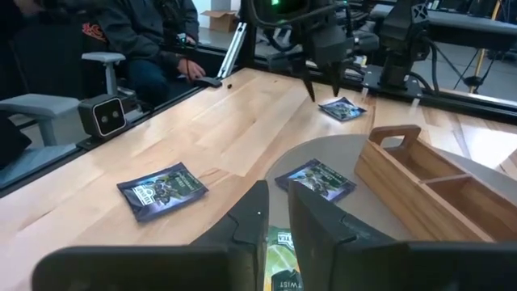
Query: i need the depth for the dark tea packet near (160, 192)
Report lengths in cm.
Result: 27.3
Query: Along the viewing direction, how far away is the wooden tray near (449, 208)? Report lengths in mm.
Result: 223
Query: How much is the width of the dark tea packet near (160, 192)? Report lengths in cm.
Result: 7.2
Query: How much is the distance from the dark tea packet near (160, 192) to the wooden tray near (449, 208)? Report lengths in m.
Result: 0.271
